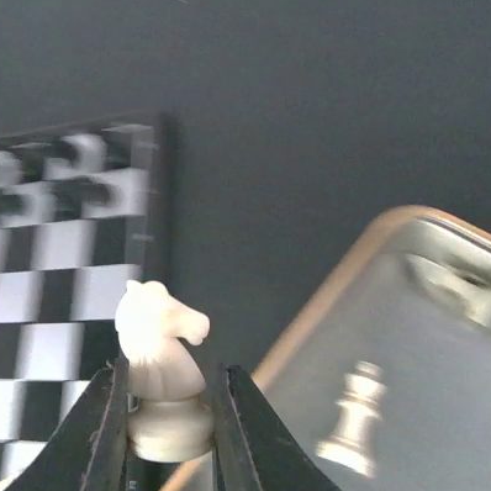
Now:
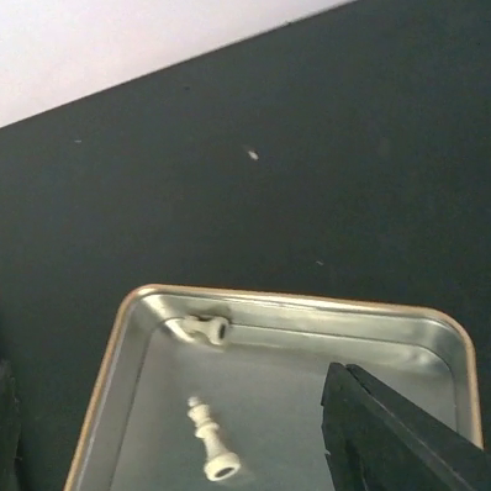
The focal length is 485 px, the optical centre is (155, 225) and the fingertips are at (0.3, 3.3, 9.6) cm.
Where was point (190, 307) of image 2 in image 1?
[459, 256]
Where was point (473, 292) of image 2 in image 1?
out of view
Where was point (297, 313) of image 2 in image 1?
out of view
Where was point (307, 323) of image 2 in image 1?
out of view
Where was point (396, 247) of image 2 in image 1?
out of view
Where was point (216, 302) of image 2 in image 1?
out of view
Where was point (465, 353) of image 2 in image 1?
out of view
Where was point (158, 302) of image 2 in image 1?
[420, 230]
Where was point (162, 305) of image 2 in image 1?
[421, 235]
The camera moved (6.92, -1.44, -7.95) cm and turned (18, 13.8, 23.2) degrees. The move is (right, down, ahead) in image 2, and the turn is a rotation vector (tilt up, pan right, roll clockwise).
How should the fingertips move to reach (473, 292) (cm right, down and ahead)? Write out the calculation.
In image 1: out of view, so can't triangulate
Depth: about 28.1 cm
Right of the camera: about 18.7 cm
Down from the camera: about 3.9 cm
From the fingertips = (right, down, depth) - fingertips = (18.7, 3.9, 28.1) - (0.3, 3.3, 9.6) = (18.4, 0.6, 18.5) cm
Would the fingertips close on that exact spot? no
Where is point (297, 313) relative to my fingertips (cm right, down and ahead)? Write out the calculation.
In image 1: out of view, so can't triangulate
Depth: about 27.3 cm
Right of the camera = (x - centre x) * depth / focal length = (297 - 155) * 27.3 / 485 = 8.0 cm
Down from the camera = (y - centre y) * depth / focal length = (313 - 225) * 27.3 / 485 = 5.0 cm
From the fingertips = (right, down, depth) - fingertips = (8.0, 5.0, 27.3) - (0.3, 3.3, 9.6) = (7.7, 1.7, 17.7) cm
Would the fingertips close on that exact spot? no
